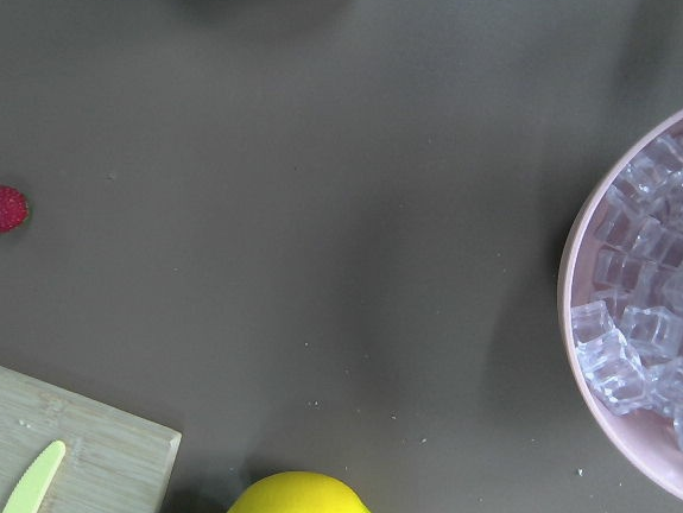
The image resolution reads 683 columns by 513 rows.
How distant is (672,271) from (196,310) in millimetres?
284

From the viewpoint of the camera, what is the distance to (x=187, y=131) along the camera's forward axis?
362 mm

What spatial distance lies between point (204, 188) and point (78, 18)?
0.470 feet

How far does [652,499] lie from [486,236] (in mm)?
194

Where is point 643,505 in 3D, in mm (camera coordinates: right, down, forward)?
(189, 156, 344)

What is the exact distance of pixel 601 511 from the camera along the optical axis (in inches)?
13.68

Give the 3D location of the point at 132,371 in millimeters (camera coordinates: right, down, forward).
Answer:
(-142, 78, 376)

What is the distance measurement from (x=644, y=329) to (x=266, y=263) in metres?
0.22

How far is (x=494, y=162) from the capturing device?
1.122 ft

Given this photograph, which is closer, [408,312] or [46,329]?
[408,312]

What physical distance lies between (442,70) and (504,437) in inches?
9.28

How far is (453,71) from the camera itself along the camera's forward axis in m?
0.34

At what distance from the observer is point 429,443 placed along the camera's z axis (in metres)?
0.36

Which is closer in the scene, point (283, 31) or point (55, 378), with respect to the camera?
point (283, 31)

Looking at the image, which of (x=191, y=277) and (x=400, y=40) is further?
(x=191, y=277)

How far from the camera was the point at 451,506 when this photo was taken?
358 mm

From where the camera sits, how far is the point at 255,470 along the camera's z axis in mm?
371

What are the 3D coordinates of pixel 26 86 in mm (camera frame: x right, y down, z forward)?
(-215, -116, 373)

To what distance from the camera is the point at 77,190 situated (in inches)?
14.68

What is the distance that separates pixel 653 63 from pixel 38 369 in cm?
44.8

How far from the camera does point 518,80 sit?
1.107 ft
